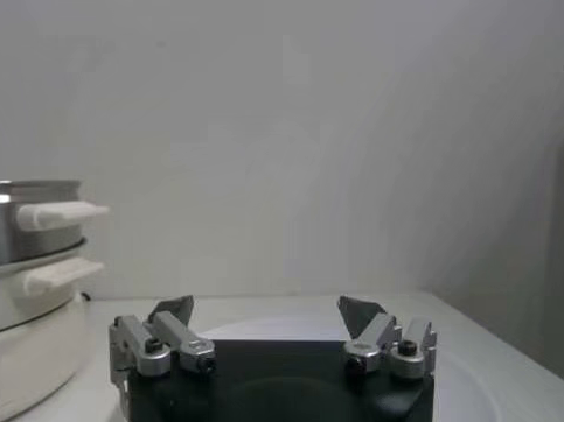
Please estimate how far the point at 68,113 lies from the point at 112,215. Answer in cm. About 19.7 centimetres
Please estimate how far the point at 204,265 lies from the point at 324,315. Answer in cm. About 22.8 centimetres
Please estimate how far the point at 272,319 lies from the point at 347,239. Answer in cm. About 24.6 centimetres
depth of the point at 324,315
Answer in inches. About 23.9 inches
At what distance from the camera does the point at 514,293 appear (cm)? About 72.7 centimetres
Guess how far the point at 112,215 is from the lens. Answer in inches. About 26.1 inches
